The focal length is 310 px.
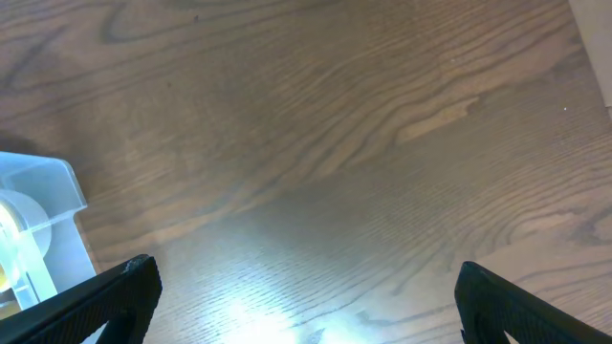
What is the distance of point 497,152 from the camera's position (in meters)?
0.40

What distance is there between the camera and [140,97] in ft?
1.23

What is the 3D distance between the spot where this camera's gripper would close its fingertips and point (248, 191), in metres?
0.30

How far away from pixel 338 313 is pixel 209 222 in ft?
0.66

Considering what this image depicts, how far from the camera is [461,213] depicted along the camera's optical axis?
0.40 meters

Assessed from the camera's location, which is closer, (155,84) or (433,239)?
(155,84)

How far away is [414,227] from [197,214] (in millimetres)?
275

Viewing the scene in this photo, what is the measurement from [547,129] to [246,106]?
389mm

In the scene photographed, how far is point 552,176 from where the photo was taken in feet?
1.32

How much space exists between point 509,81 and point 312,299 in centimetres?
37.7

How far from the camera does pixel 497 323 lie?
2.97 inches

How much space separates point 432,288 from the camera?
0.40m

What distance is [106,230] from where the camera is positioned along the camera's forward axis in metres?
0.38

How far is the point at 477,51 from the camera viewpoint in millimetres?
390

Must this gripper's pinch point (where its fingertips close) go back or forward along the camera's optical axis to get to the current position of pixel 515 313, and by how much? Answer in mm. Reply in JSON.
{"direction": "back", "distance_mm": 27}

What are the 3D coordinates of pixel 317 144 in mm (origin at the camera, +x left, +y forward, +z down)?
(-18, 386, -32)

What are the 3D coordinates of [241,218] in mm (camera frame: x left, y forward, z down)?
(77, 386, 59)

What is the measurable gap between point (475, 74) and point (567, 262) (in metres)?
0.28

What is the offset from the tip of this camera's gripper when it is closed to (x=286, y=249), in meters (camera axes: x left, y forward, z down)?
(0.021, 0.296, 0.065)

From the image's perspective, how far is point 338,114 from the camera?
38.6 centimetres

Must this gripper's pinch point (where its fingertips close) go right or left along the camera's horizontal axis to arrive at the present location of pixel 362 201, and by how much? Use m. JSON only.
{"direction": "right", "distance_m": 0.076}

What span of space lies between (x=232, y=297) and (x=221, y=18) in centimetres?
34.5

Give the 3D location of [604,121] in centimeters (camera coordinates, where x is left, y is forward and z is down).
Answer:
(-39.5, 40.3, -6.4)
